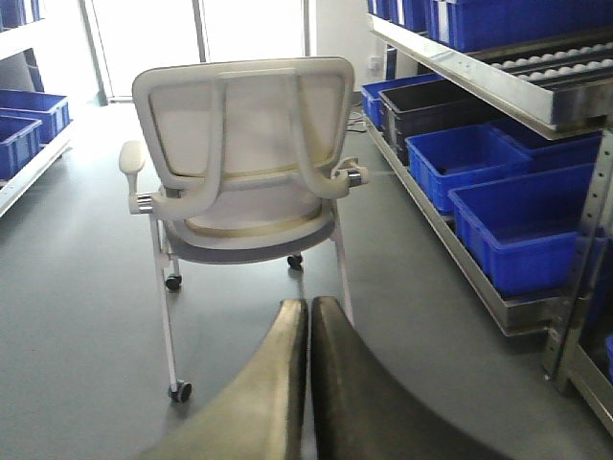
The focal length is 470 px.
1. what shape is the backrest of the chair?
a rounded rectangle
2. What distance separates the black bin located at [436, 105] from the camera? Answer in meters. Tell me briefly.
About 1.96 meters.
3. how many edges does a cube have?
twelve
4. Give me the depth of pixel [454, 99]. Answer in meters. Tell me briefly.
About 2.09 meters from the camera.
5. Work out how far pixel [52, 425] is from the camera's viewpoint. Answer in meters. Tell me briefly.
Approximately 1.22 meters.
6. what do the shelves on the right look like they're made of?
they look like they're made of metal.
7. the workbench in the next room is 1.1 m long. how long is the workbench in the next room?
1.1 m
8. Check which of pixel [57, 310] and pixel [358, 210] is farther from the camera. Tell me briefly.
Pixel [358, 210] is farther.
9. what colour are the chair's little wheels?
black
